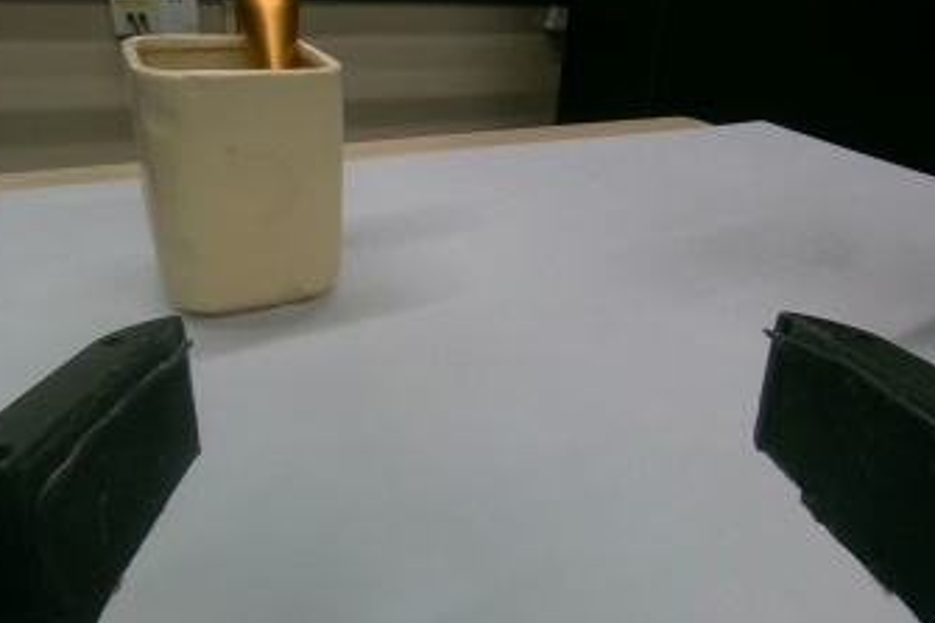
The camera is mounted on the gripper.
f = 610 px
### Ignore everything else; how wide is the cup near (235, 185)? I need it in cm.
To grasp the cup near (235, 185), the gripper must open about 8.1 cm.

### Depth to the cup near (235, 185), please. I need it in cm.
The cup near (235, 185) sits 24.6 cm from the camera.

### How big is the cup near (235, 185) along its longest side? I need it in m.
The longest visible dimension of the cup near (235, 185) is 0.132 m.

